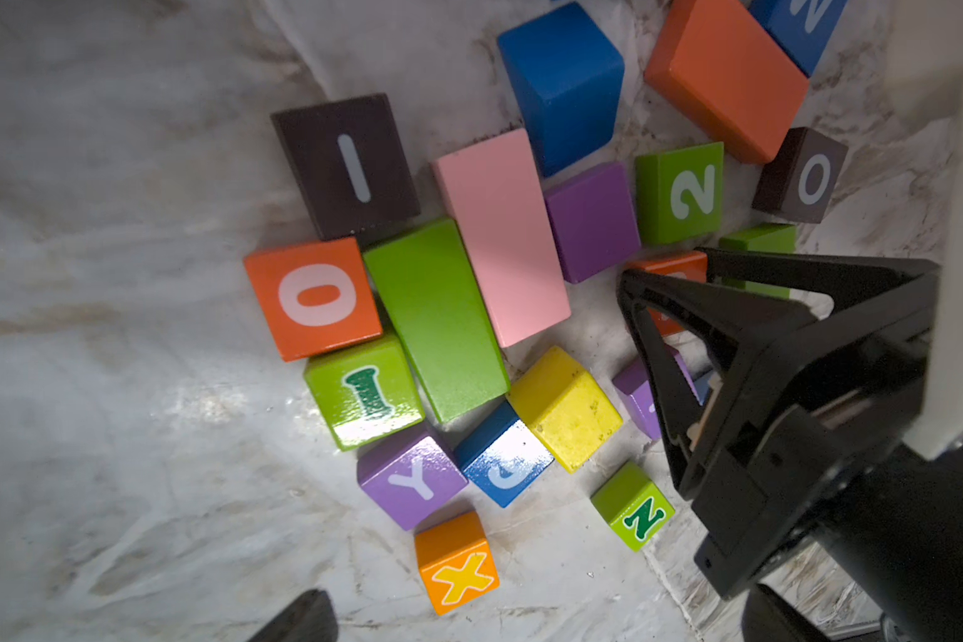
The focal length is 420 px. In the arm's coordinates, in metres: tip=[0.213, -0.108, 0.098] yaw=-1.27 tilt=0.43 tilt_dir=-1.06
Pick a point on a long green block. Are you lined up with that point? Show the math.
Long green block: at (773, 236)
Going straight down, the gripper lands at: (452, 428)
Offset right in the image ~ 0.137 m
Offset up in the image ~ 0.065 m
Image right, in the arm's axes = (cos(yaw), sin(yaw)) = (cos(-1.27), sin(-1.27)) = (0.296, -0.955)
Image up, in the arm's axes = (-sin(yaw), cos(yaw)) = (0.955, 0.296)
Move = offset right * image right + offset up * image up = 0.137 * (0.296, -0.955) + 0.065 * (0.955, 0.296) = (0.103, -0.112) m
New position = tip + move = (0.213, -0.108) + (0.103, -0.112) = (0.316, -0.220) m
Length of the move = sqrt(0.103**2 + (-0.112)**2) = 0.152 m
Lined up (within 0.02 m)? 0.152 >= 0.02, so no
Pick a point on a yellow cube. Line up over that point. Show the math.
Yellow cube: at (560, 403)
Going straight down, the gripper lands at: (452, 428)
Offset right in the image ~ 0.033 m
Offset up in the image ~ 0.017 m
Image right, in the arm's axes = (cos(yaw), sin(yaw)) = (cos(-1.27), sin(-1.27)) = (0.296, -0.955)
Image up, in the arm's axes = (-sin(yaw), cos(yaw)) = (0.955, 0.296)
Move = offset right * image right + offset up * image up = 0.033 * (0.296, -0.955) + 0.017 * (0.955, 0.296) = (0.026, -0.026) m
New position = tip + move = (0.213, -0.108) + (0.026, -0.026) = (0.239, -0.134) m
Length of the move = sqrt(0.026**2 + (-0.026)**2) = 0.037 m
Lined up to begin with (within 0.02 m)? 0.037 >= 0.02, so no
